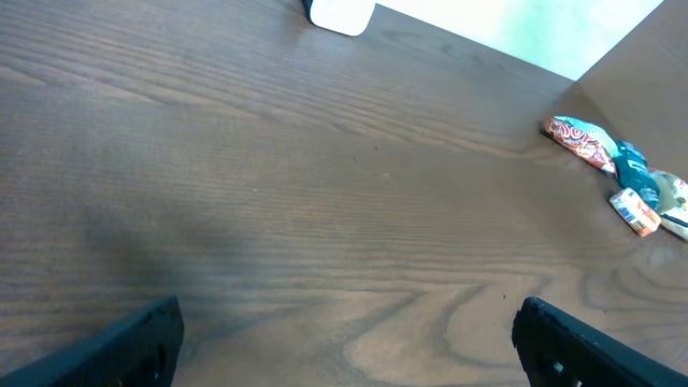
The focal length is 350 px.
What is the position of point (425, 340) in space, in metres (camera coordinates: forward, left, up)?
(0.281, -0.064, -0.118)

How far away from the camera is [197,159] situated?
0.901 ft

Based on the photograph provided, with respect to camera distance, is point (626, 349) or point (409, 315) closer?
point (626, 349)

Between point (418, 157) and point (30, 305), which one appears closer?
point (30, 305)

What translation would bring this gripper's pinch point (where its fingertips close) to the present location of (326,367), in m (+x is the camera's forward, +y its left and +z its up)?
(0.139, 0.012, -0.083)

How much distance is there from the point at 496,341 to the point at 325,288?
0.171 metres

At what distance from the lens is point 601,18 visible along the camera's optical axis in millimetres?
807

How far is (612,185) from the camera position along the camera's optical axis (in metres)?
0.657

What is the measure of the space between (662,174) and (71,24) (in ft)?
2.942

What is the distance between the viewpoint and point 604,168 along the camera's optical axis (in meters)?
0.652

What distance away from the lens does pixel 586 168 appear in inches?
25.41

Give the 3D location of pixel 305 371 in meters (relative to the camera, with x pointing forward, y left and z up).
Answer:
(0.227, 0.026, -0.116)

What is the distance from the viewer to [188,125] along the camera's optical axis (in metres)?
0.289

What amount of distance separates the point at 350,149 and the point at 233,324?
0.209 metres

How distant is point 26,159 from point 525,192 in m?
0.528

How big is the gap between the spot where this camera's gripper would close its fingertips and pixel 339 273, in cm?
18.6

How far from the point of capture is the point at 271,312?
23.8 centimetres

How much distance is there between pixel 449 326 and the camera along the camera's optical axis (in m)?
0.300

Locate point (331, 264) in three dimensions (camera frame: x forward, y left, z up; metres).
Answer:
(0.280, 0.011, -0.057)

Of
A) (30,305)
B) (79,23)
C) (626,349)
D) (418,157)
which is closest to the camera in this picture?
(626,349)

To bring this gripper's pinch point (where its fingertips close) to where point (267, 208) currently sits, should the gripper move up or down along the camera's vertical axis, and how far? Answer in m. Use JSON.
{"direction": "up", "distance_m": 0.023}

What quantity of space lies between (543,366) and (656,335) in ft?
1.681

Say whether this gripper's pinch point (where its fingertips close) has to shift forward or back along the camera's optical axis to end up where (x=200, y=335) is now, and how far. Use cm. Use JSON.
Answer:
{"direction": "forward", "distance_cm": 11.4}

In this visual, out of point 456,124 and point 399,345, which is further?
point 456,124

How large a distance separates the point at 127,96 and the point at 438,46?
1.767 ft

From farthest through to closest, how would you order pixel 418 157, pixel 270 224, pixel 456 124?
pixel 456 124
pixel 418 157
pixel 270 224

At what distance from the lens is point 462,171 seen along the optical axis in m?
0.444
